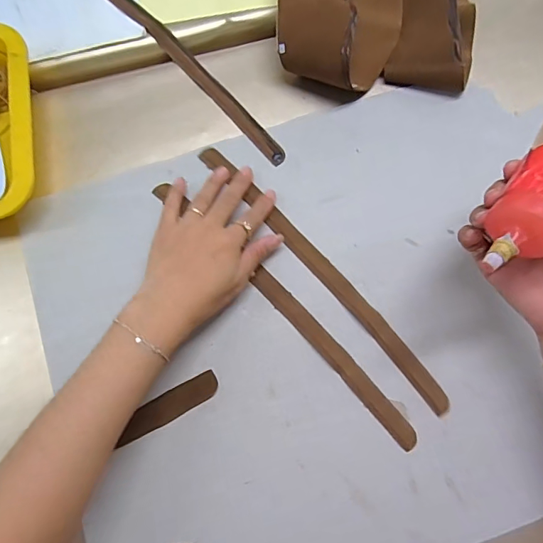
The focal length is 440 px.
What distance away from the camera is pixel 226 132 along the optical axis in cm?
44.1

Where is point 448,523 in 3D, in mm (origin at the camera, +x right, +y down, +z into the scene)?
(139, 199, 359)

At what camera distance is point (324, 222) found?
422 millimetres

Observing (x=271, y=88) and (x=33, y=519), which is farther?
(x=271, y=88)

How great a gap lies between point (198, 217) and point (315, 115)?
0.167 m

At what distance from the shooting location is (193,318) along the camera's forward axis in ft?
1.140

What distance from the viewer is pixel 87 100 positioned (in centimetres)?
44.9

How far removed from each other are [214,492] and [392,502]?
0.469 ft

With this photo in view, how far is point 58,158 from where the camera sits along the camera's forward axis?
42.6 cm

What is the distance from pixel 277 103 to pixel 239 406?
0.977ft

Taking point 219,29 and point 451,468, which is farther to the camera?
point 219,29

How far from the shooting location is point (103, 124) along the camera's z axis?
441 millimetres

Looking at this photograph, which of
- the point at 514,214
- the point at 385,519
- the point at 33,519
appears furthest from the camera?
the point at 385,519

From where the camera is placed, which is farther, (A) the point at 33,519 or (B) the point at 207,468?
(B) the point at 207,468

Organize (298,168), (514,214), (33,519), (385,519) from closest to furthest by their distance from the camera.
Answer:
(33,519), (514,214), (385,519), (298,168)

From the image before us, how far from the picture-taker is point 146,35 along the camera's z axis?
45.8cm

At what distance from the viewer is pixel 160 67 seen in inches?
18.07

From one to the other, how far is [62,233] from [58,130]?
0.112 meters

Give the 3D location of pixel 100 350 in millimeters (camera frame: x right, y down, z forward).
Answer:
(-126, 58, 321)

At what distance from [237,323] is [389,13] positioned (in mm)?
359

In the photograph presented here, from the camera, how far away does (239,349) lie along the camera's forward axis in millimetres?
388

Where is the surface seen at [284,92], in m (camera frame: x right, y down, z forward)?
(0.013, -0.184, 0.456)

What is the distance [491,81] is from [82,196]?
1.411 ft
